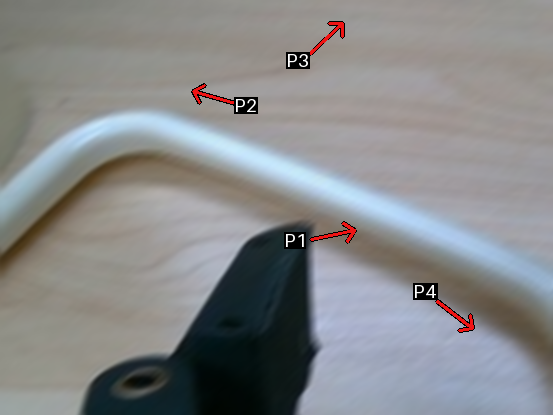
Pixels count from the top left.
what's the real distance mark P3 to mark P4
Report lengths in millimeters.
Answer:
120 mm
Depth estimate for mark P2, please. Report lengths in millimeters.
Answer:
208 mm
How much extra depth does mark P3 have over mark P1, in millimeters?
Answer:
53 mm
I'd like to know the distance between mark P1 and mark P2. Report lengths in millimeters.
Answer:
80 mm
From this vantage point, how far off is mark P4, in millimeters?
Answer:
136 mm
